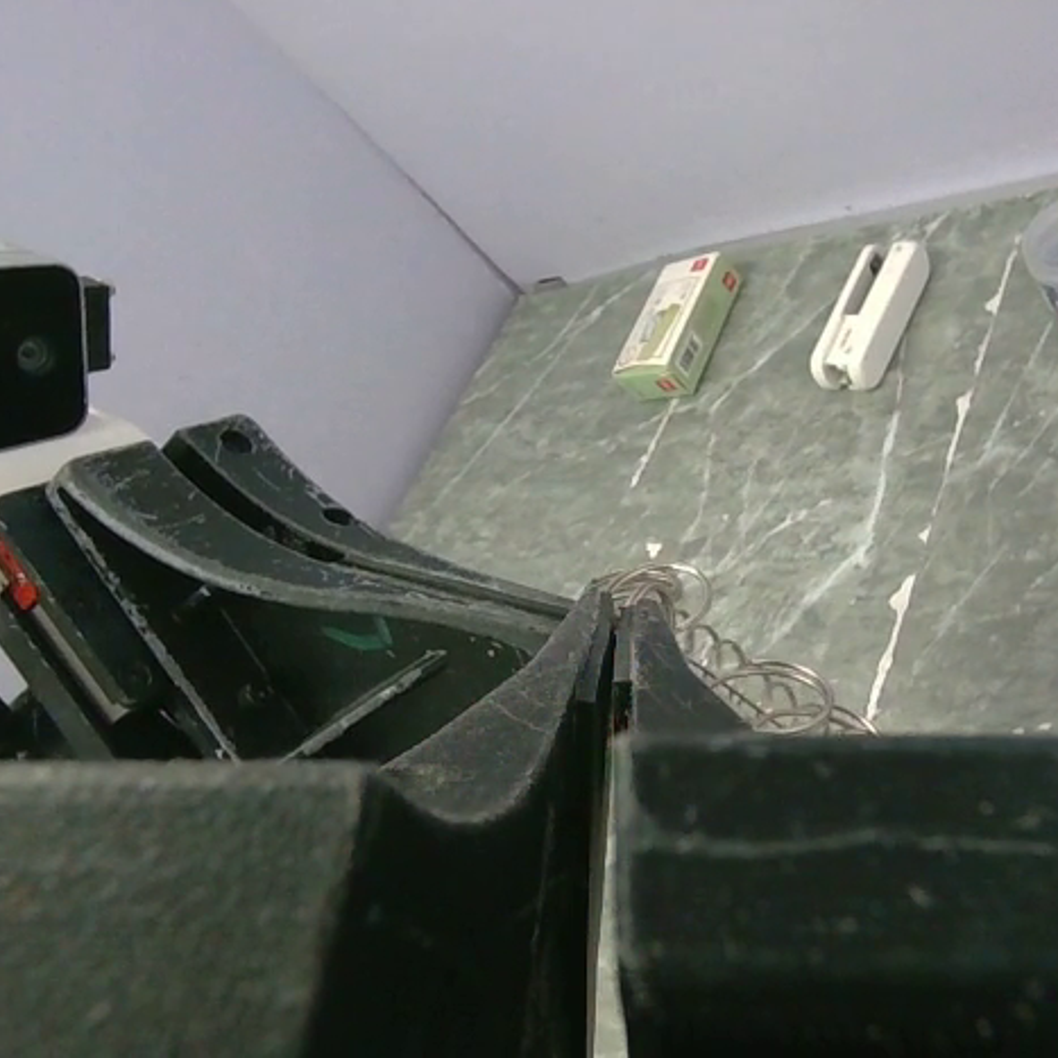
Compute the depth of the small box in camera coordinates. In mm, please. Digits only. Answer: 638
